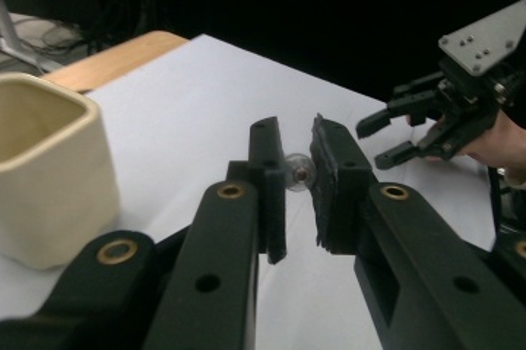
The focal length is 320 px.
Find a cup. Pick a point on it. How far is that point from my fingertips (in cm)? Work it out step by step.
Where the fingertips would meet: at (287, 161), depth ≈ 10.8 cm
Cup: at (41, 206), depth ≈ 18.6 cm
Ahead = object depth − fingertip depth = 18.6 − 10.8 = 7.8 cm
Right of the fingertips ≈ -14.2 cm
Down from the fingertips ≈ 2.3 cm
Total distance = √(ahead² + right² + down²) = √(7.8² + (-14.2)² + 2.3²) = 16.4 cm
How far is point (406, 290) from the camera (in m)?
0.061
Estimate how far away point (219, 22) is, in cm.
131.8
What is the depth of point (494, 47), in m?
0.270
